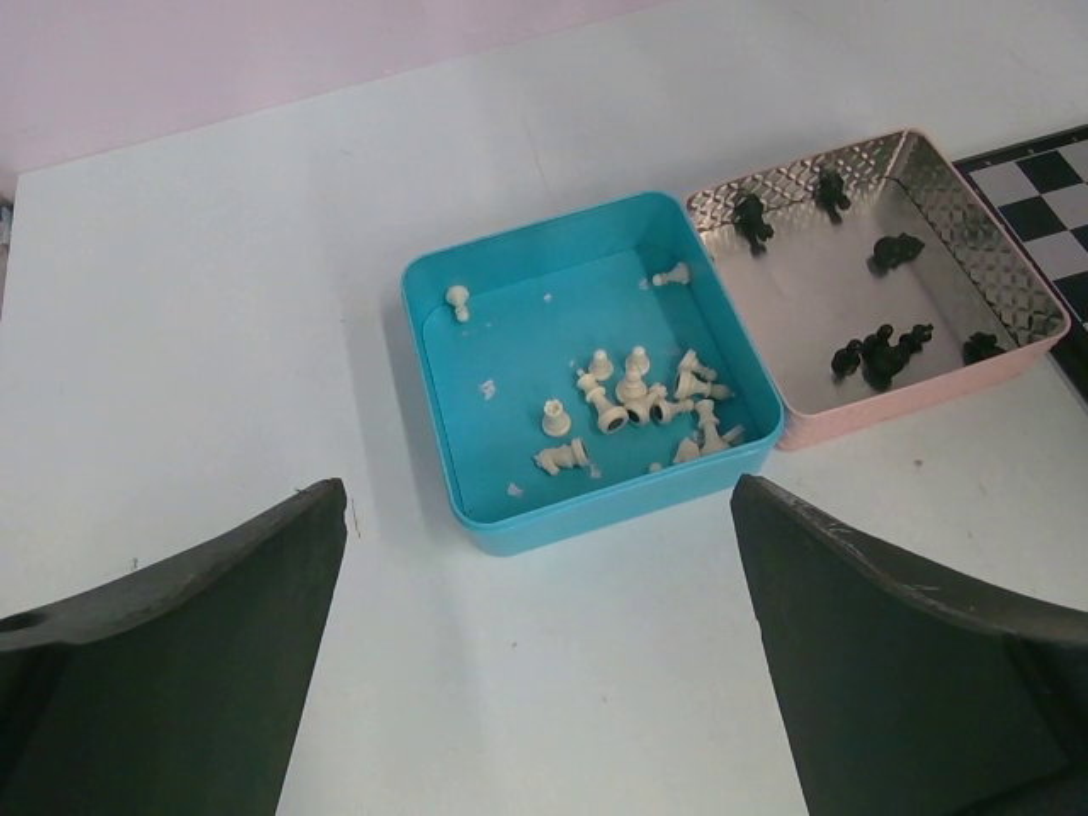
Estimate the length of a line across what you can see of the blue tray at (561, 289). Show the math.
Real span ~ 19.5 cm
Edges: (544, 221), (635, 516)
Apparent span = sqrt((635 - 544)**2 + (516 - 221)**2) = 309 px
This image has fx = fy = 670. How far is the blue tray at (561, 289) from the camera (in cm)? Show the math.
Depth = focal length * real span / apparent span = 670 * 19.5 / 309 = 42.3 cm
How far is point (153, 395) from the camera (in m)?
0.457
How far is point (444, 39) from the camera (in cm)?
55.5
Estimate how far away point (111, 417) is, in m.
0.453
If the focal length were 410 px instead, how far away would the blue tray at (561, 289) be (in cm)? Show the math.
Depth = focal length * real span / apparent span = 410 * 19.5 / 309 = 25.9 cm
